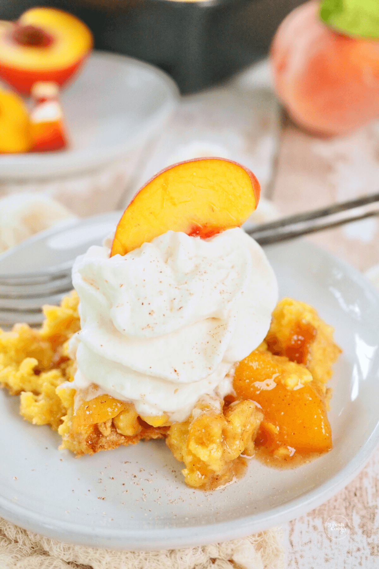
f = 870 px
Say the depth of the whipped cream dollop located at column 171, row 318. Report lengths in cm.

31.4 cm.

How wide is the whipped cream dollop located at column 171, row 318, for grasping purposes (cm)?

8.3 cm.

